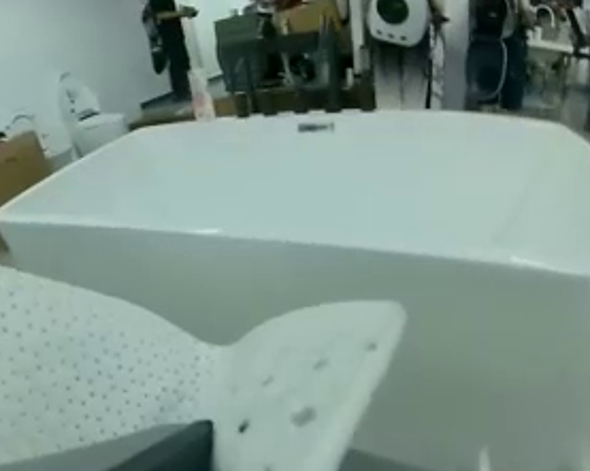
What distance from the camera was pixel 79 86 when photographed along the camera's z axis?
285.3 centimetres

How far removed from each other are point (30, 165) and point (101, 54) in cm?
235.7

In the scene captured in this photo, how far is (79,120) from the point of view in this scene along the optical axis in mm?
2889

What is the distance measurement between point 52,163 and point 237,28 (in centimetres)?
252.4

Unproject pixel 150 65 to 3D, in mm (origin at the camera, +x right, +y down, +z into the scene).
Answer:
(-2029, -2591, 4185)

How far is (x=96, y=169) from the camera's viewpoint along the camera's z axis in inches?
34.39

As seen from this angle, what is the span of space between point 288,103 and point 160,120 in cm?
163.2

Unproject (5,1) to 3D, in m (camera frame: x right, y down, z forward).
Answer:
(-2.574, -2.366, 1.930)

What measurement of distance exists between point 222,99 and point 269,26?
1015mm

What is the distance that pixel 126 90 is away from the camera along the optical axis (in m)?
3.77

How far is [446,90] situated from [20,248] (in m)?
3.55

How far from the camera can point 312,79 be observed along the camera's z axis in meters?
3.53

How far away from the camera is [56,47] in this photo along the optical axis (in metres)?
2.62

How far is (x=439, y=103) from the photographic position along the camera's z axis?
106.90 inches

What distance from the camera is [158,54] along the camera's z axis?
3.69 m

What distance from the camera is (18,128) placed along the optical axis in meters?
2.10

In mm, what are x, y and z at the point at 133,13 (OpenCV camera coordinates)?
(-2090, -3184, 3684)
